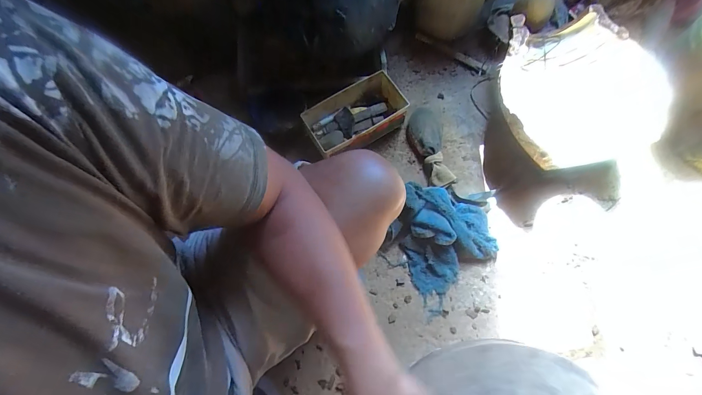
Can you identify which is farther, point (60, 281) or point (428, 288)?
point (428, 288)

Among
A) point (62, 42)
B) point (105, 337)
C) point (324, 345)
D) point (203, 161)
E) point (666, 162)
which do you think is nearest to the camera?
point (62, 42)

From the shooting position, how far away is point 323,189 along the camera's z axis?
0.386 meters

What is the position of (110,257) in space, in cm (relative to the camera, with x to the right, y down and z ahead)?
(-14.7, 3.7, 19.0)

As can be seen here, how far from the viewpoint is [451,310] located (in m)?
0.715

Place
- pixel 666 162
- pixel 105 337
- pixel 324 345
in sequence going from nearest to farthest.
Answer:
pixel 105 337 < pixel 324 345 < pixel 666 162

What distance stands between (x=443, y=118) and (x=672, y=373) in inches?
29.28

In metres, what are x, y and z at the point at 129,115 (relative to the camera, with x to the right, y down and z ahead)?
(-0.132, -0.049, 0.185)

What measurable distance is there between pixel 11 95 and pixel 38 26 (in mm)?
41

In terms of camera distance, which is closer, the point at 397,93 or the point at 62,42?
the point at 62,42

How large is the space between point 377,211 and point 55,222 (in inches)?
11.28

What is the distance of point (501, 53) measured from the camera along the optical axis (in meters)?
0.767

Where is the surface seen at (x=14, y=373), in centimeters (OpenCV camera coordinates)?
(-16.1, 8.4, 14.8)

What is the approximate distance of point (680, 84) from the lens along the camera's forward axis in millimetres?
741

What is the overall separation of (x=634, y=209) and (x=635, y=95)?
27.3cm

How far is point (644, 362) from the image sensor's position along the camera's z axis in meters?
0.681

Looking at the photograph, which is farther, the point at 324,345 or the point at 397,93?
the point at 397,93

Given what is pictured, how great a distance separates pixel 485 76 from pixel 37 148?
88.0 cm

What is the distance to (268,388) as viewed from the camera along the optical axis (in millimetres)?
605

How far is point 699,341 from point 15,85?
110.7 cm

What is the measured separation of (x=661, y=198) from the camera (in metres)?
0.782

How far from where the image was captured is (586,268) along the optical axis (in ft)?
2.445

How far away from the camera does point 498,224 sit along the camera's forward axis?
2.518 feet
